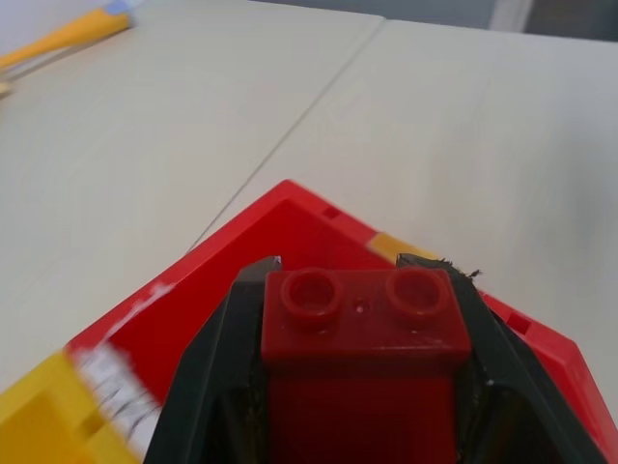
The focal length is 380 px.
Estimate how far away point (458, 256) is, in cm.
24.6
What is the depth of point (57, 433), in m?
0.138
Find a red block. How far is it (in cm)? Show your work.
Pixel: (365, 348)
Opposite edges: (266, 365), (460, 365)
Size in pixels = 460 - 266 = 194 px
Physical size ≈ 3.2 cm
Distance = focal length × physical size / size in pixels = 380 × 3.2 / 194 = 6.3 cm
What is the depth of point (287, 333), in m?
0.063
